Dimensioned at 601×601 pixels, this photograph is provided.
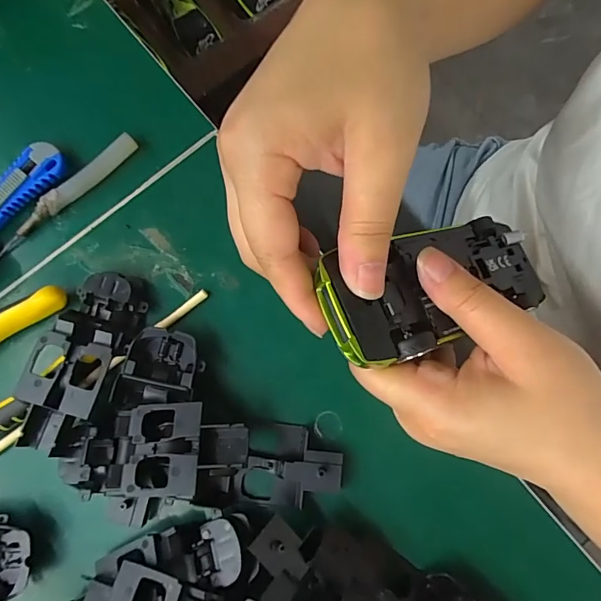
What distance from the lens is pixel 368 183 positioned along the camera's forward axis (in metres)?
0.149

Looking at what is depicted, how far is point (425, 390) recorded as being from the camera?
6.76 inches

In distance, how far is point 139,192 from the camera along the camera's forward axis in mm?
270

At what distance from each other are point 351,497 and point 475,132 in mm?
1163

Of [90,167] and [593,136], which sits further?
[90,167]

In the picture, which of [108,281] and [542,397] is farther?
[108,281]

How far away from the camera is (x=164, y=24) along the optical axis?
0.519 metres

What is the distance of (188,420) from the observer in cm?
21.7

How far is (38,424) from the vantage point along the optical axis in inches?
8.95

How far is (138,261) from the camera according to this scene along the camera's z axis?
0.262 m

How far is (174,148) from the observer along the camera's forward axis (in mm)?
273

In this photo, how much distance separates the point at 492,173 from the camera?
37.8cm

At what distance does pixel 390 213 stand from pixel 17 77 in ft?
0.919

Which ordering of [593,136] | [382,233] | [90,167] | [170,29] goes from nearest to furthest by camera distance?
[382,233]
[593,136]
[90,167]
[170,29]

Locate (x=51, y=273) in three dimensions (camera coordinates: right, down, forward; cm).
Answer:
(-15.2, -1.6, 26.4)

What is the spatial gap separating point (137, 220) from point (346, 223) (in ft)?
0.528

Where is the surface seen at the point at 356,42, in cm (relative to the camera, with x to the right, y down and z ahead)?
(1.8, -8.3, 13.9)

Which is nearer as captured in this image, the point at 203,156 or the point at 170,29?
the point at 203,156

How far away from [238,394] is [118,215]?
0.437 ft

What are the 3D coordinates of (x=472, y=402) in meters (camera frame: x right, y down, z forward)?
(0.066, 0.040, 0.165)

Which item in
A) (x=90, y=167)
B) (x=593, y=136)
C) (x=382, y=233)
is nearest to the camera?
(x=382, y=233)

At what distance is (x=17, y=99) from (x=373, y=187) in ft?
0.876

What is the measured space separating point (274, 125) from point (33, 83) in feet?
0.784
